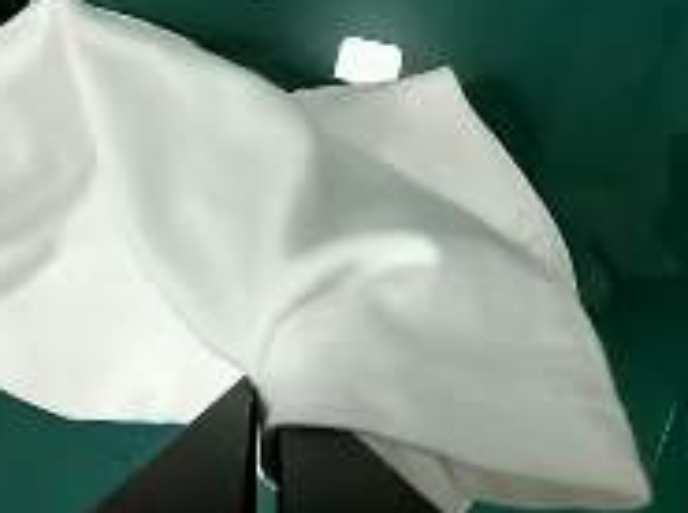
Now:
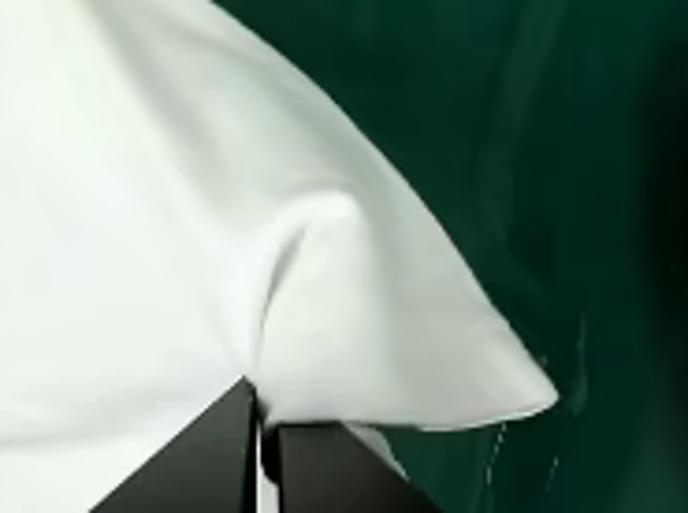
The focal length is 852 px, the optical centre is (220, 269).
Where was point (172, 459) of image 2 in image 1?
on the gripper
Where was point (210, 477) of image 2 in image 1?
on the gripper
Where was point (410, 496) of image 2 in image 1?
on the gripper
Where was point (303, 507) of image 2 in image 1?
on the gripper
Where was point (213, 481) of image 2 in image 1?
on the gripper
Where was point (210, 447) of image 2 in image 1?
on the gripper
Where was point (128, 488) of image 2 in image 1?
on the gripper
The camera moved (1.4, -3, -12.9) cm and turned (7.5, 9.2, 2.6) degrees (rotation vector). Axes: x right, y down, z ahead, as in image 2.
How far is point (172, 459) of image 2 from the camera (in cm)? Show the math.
In image 1: it moves with the camera, so can't triangulate
Depth ≈ 12.6 cm
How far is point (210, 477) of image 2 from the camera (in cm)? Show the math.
In image 1: it moves with the camera, so can't triangulate
Depth ≈ 12.0 cm
